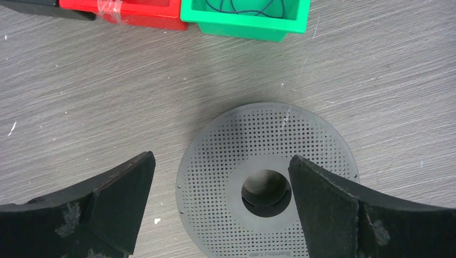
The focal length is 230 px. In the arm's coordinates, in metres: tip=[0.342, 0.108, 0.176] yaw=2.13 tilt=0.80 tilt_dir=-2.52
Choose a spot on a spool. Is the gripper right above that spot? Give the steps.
Spool: at (221, 157)
Where the gripper would land: (227, 141)
Gap right in the image: about -0.007 m
Gap up in the image: about -0.017 m
Image right, in the arm's axes = (cos(yaw), sin(yaw)) = (cos(2.13), sin(2.13)) = (-0.531, 0.848)
Image up, in the arm's axes = (-sin(yaw), cos(yaw)) = (-0.848, -0.531)
Move = gap right * image right + gap up * image up = -0.007 * (-0.531, 0.848) + (-0.017) * (-0.848, -0.531) = (0.018, 0.003) m
New position = tip + move = (0.342, 0.108) + (0.018, 0.003) = (0.360, 0.111) m
Length of the move = sqrt(0.018^2 + 0.003^2) = 0.018 m
Lined up (within 0.02 m)? 0.018 < 0.02, so yes
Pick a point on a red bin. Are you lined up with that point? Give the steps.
Red bin: at (123, 11)
Where the gripper would land: (227, 141)
Gap right in the image: about -0.099 m
Gap up in the image: about 0.129 m
Image right, in the arm's axes = (cos(yaw), sin(yaw)) = (cos(2.13), sin(2.13)) = (-0.531, 0.848)
Image up, in the arm's axes = (-sin(yaw), cos(yaw)) = (-0.848, -0.531)
Move = gap right * image right + gap up * image up = -0.099 * (-0.531, 0.848) + 0.129 * (-0.848, -0.531) = (-0.057, -0.152) m
New position = tip + move = (0.342, 0.108) + (-0.057, -0.152) = (0.285, -0.044) m
Length of the move = sqrt((-0.057)^2 + (-0.152)^2) = 0.162 m
Lined up (within 0.02 m)? 0.162 >= 0.02, so no
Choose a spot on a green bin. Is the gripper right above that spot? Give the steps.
Green bin: at (244, 18)
Where the gripper would land: (227, 141)
Gap right in the image: about 0.017 m
Gap up in the image: about 0.119 m
Image right, in the arm's axes = (cos(yaw), sin(yaw)) = (cos(2.13), sin(2.13)) = (-0.531, 0.848)
Image up, in the arm's axes = (-sin(yaw), cos(yaw)) = (-0.848, -0.531)
Move = gap right * image right + gap up * image up = 0.017 * (-0.531, 0.848) + 0.119 * (-0.848, -0.531) = (-0.110, -0.049) m
New position = tip + move = (0.342, 0.108) + (-0.110, -0.049) = (0.232, 0.059) m
Length of the move = sqrt((-0.110)^2 + (-0.049)^2) = 0.120 m
Lined up (within 0.02 m)? 0.120 >= 0.02, so no
